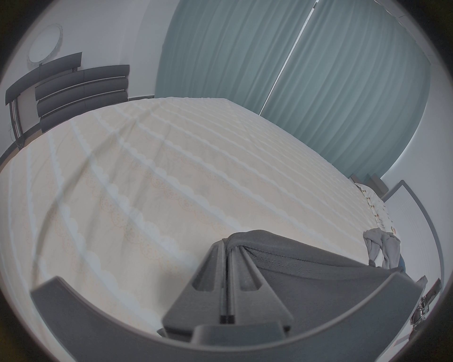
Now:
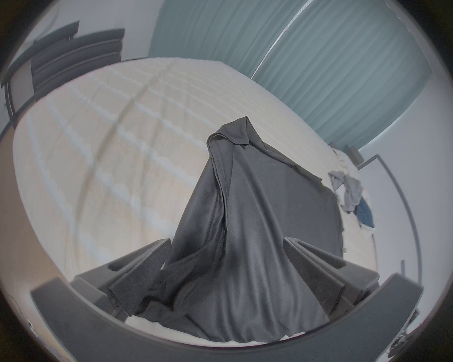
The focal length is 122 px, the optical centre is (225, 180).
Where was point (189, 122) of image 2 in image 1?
[132, 257]
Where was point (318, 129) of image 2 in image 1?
[335, 161]
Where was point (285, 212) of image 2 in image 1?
out of view
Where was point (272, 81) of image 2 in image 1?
[282, 115]
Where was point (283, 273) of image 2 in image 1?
out of view
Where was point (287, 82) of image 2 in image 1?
[298, 115]
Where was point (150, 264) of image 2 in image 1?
on the gripper
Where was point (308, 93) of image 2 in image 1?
[322, 124]
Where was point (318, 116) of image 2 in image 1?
[335, 147]
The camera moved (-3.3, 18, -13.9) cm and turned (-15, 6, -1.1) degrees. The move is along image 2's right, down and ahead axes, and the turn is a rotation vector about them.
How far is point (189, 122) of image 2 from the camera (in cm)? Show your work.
Same point in image 1: (132, 257)
Lens distortion: too large to triangulate
Depth by eye ≈ 24.3 cm
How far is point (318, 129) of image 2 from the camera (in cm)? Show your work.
Same point in image 1: (335, 161)
Lens distortion: too large to triangulate
Depth by eye ≈ 124.5 cm
